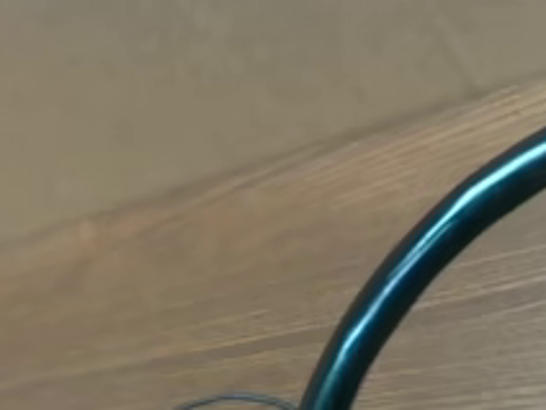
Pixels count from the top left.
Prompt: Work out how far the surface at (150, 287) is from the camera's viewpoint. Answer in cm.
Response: Approximately 67.0 cm.

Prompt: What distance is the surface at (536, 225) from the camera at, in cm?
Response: 48.2 cm or so.

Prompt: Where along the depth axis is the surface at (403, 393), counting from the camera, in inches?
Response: It's 18.5 in away.

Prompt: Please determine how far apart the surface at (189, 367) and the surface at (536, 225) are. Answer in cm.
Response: 26.0 cm

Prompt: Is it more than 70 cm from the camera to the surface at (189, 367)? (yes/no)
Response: No

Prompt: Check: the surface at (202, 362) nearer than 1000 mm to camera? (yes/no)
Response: Yes

